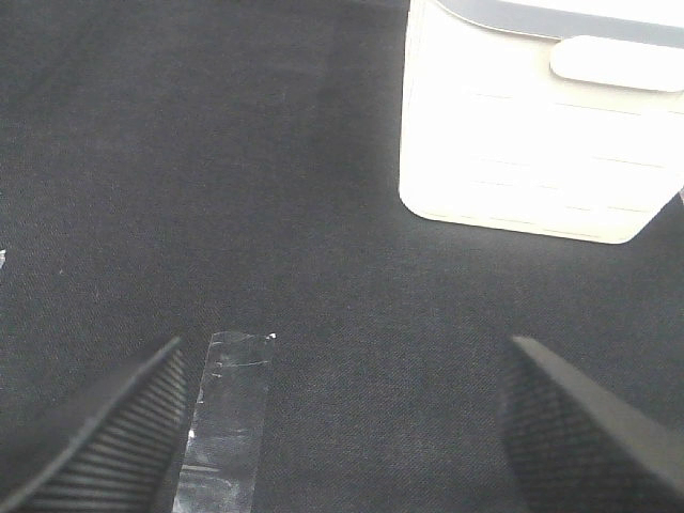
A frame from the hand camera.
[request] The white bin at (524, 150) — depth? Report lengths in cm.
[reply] Approximately 37.9 cm.
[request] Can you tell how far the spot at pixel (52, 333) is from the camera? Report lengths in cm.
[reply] Approximately 37.6 cm.
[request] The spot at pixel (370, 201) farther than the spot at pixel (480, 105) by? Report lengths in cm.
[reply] Approximately 13.4 cm.
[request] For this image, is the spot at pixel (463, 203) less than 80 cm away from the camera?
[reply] Yes.
